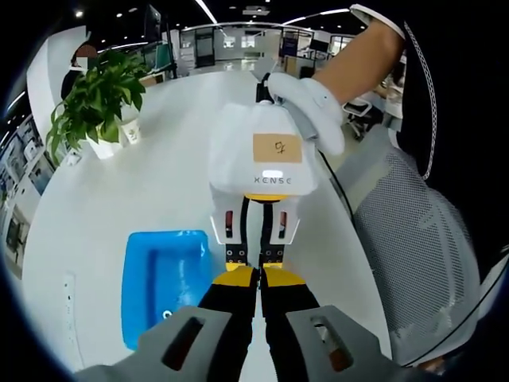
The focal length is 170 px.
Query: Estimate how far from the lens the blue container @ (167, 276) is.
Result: About 7.7 inches from the camera.
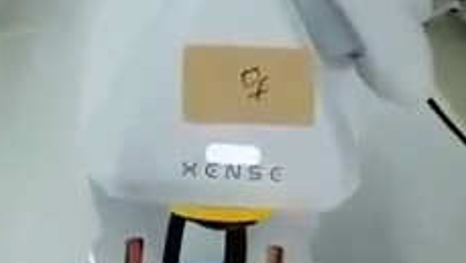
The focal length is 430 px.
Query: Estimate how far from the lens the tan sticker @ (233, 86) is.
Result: About 3.0 inches from the camera.
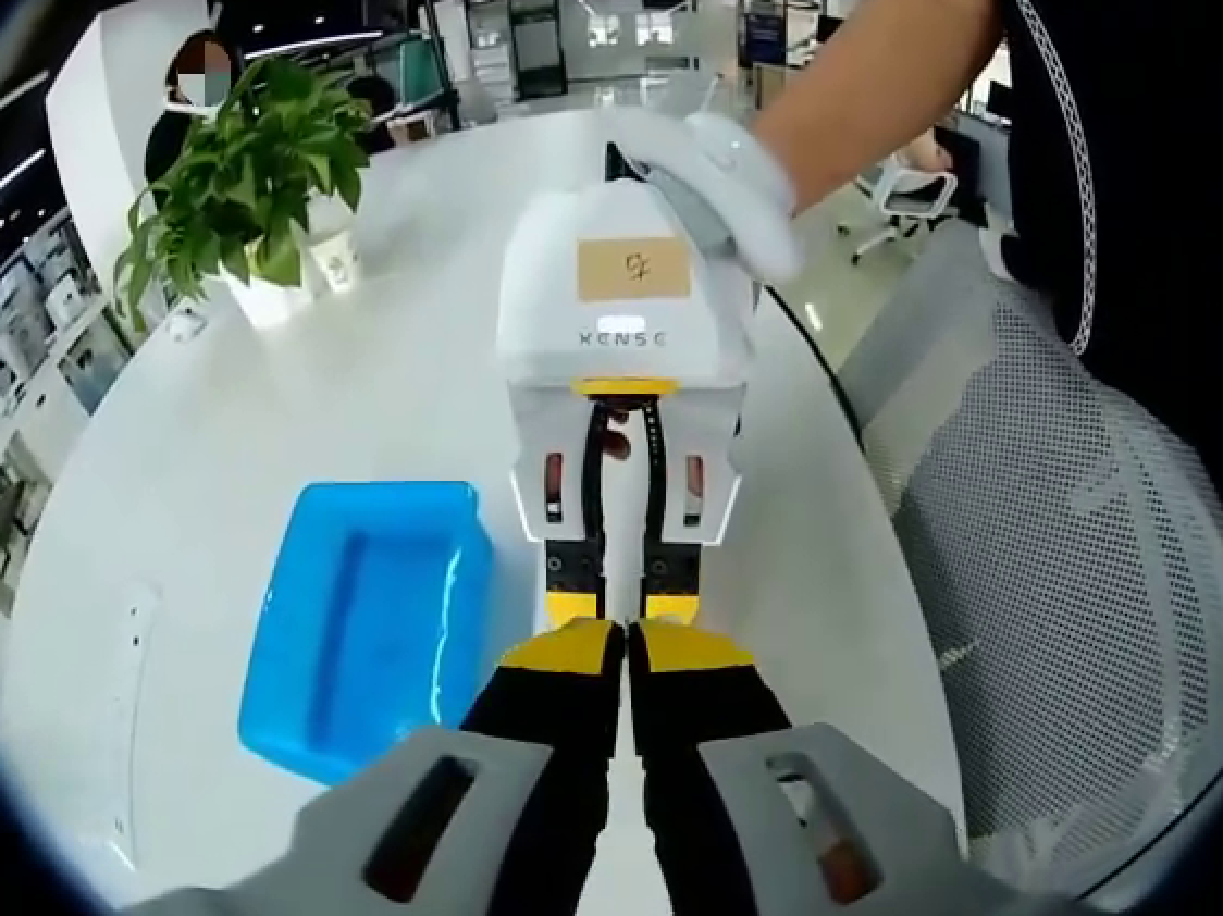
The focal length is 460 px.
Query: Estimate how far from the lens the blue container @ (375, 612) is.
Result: About 8.9 inches from the camera.
